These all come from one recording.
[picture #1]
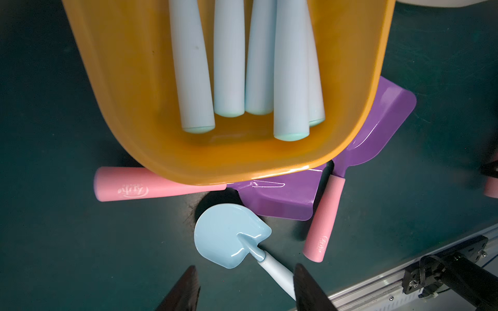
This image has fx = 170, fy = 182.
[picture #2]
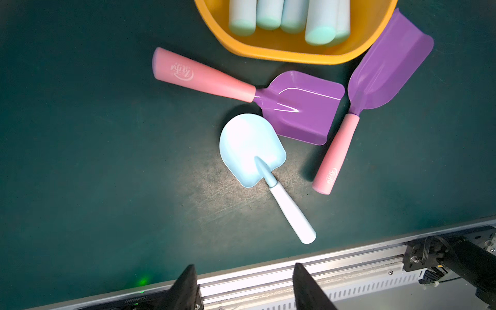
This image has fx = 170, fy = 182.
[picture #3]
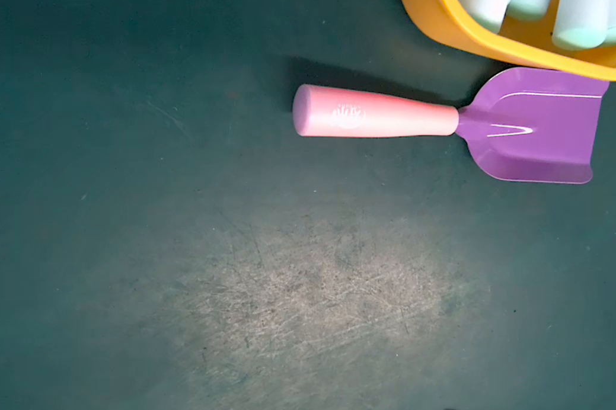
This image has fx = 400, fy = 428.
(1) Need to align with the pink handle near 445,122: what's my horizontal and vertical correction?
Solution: Right by 7.0 cm; up by 0.7 cm
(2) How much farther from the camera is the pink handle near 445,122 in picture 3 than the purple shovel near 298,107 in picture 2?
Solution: 3.3 cm
